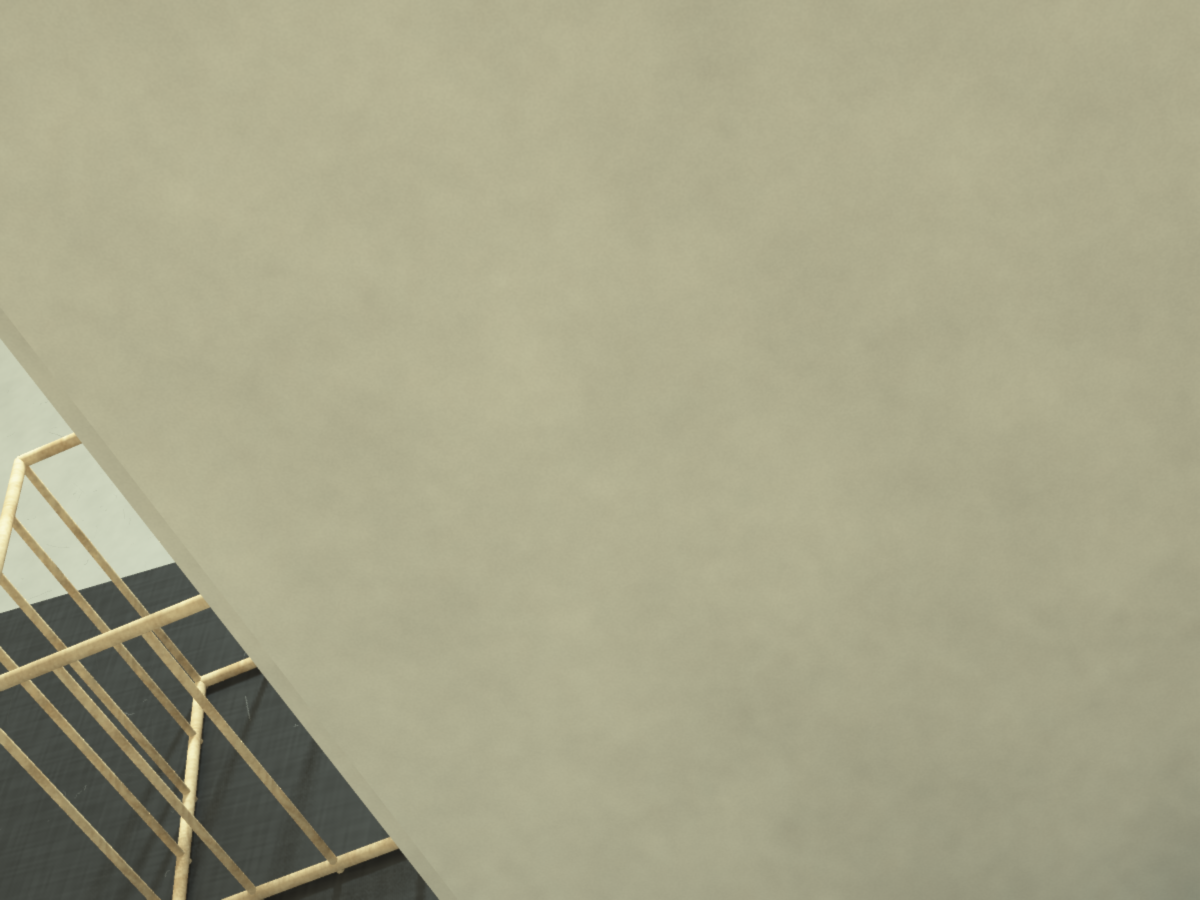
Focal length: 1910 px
whats closer to the camera the point at (144, 615) or the point at (222, 729)
Answer:
the point at (222, 729)
whats closer to the camera the point at (190, 668) or the point at (897, 769)
Answer:
the point at (897, 769)
whats closer to the camera the point at (379, 847) or the point at (122, 702)
Answer:
the point at (379, 847)
What is the distance between the camera and the point at (58, 802)?
Answer:
98.2 cm
How far is the point at (897, 769) to the point at (122, 702)?
Answer:
74.8 cm
In three-dimensional space, how far apart are the point at (222, 729) and the point at (190, 668)?
Answer:
23.7 cm
